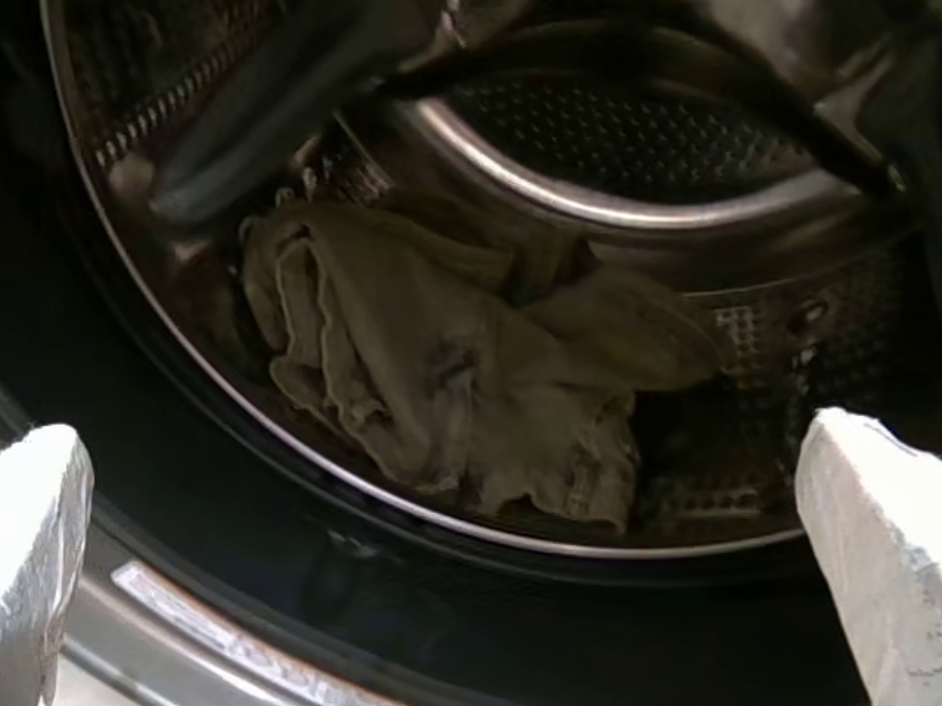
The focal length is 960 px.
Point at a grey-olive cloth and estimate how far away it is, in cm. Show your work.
Location: (465, 355)
Edge pixels: (244, 265), (630, 414)
Apparent span = √((630 - 244)² + (414 - 265)²) = 414 px
Physical span ≈ 25.2 cm
Depth = focal length · physical span / apparent span = 960 · 25.2 / 414 = 58.4 cm
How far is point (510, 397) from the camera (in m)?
0.583
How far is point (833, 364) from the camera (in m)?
0.603
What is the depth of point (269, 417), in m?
0.450
